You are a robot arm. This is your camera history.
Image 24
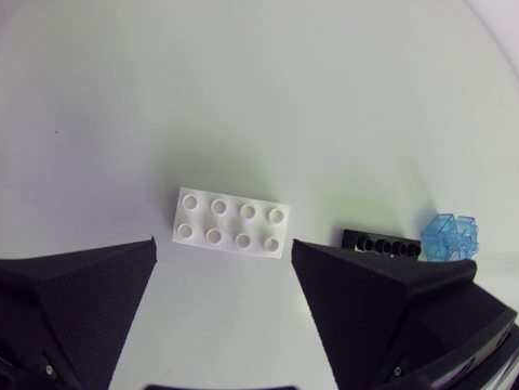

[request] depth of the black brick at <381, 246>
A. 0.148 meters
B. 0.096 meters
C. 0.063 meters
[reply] A
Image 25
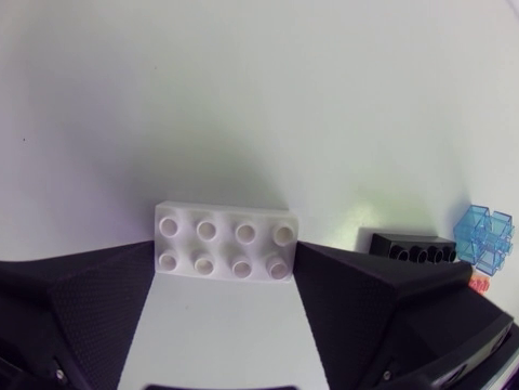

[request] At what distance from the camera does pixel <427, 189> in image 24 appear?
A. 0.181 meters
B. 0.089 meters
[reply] A
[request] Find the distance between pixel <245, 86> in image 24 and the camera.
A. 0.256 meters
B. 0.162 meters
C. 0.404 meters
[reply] B
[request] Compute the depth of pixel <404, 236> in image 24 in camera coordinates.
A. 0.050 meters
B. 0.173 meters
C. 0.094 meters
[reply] B
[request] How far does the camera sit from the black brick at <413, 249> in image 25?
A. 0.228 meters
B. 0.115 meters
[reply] B
